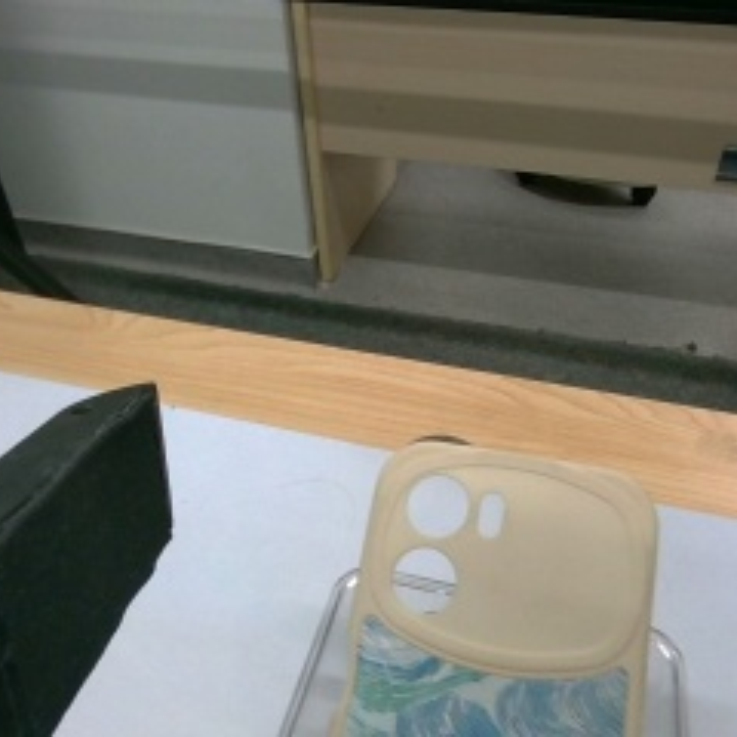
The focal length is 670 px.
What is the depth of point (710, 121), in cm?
116.7
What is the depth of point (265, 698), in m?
0.24
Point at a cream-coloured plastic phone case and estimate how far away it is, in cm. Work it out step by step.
Position in the image: (520, 661)
Endpoints: (361, 587), (649, 608)
Size in the image = √((649 − 361)² + (608 − 587)²) = 289 px
Real size ≈ 7.9 cm
Distance = focal length × real size ÷ size in the image = 670 × 7.9 ÷ 289 = 18.3 cm
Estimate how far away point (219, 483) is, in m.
0.32
